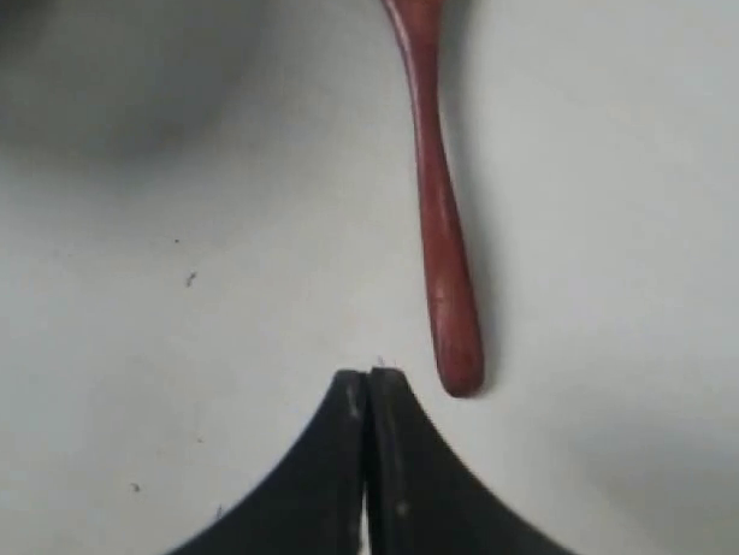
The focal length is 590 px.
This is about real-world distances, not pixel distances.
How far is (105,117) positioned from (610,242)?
15.4 cm

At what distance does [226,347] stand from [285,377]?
2.1cm

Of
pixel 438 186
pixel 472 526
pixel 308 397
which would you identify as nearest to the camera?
pixel 472 526

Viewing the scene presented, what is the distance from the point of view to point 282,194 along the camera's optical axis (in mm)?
177

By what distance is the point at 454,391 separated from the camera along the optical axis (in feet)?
0.593

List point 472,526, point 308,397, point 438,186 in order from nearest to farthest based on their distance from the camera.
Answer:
1. point 472,526
2. point 438,186
3. point 308,397

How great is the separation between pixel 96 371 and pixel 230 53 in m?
0.107

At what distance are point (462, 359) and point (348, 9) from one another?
10.6 cm

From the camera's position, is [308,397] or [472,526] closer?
[472,526]

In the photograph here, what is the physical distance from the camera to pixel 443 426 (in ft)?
0.621

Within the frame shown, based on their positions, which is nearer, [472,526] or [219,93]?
[472,526]

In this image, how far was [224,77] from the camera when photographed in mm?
172

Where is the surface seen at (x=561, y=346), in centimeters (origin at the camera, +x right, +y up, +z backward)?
(5.9, -2.1, -18.2)

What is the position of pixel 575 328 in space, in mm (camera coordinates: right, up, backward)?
(63, -15, -181)

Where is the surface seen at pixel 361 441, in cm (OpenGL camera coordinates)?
(-0.1, -2.4, -8.9)

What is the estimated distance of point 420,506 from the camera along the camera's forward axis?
0.072 metres

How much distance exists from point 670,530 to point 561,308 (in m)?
0.081

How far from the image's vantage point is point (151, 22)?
0.557 ft

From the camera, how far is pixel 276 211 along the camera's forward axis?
17.8 cm

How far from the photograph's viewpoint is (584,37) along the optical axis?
0.165m

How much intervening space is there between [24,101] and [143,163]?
0.039m

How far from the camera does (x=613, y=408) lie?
186 millimetres
